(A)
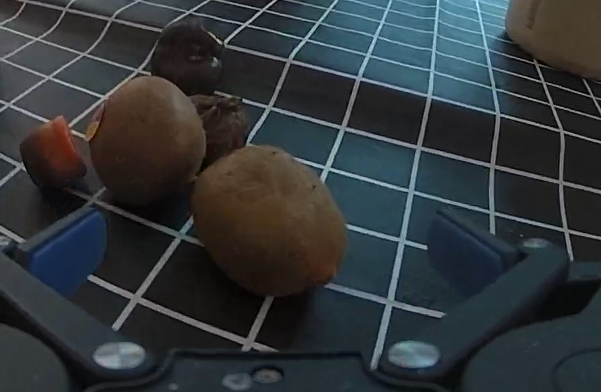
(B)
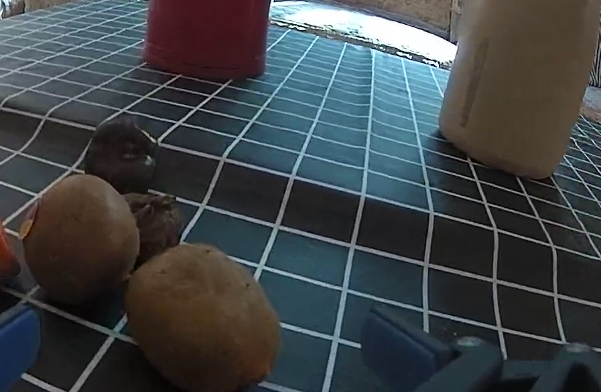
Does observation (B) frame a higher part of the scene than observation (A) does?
Yes
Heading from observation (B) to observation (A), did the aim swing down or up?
Down
